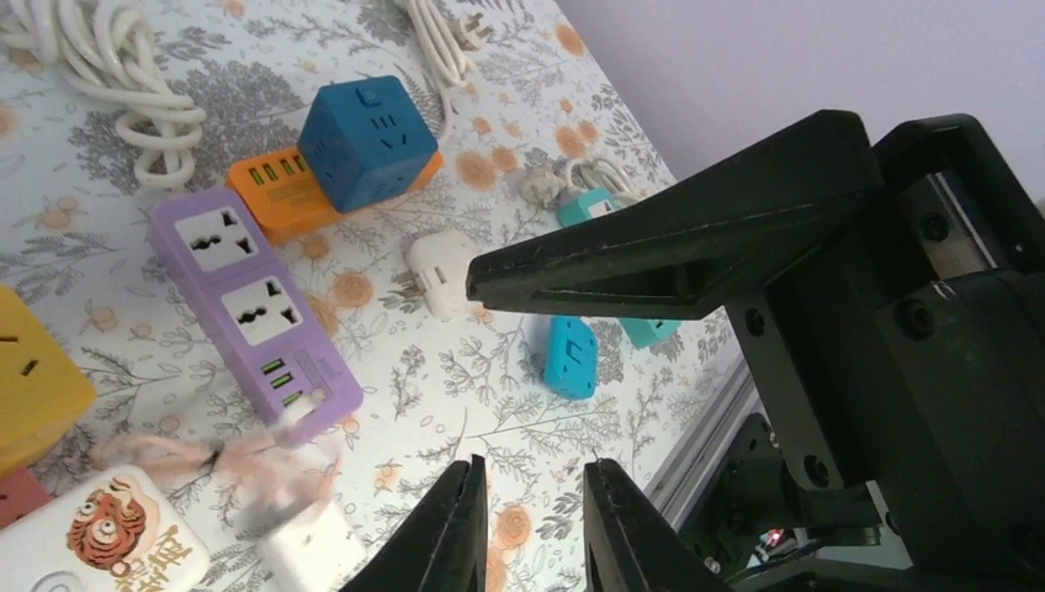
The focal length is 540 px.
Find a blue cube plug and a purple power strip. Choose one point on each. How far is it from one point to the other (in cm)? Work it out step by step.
Blue cube plug: pixel (367, 144), depth: about 31.9 cm
Purple power strip: pixel (223, 264), depth: about 30.5 cm
Difference in the image plane: about 10.7 cm
Depth difference = 31.9 - 30.5 = 1.4 cm
Distance = sqrt(difference in the image plane^2 + depth difference^2) = sqrt(10.7^2 + 1.4^2) = 10.8 cm
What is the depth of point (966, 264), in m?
0.103
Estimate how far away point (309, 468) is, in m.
0.319
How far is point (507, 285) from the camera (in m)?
0.105
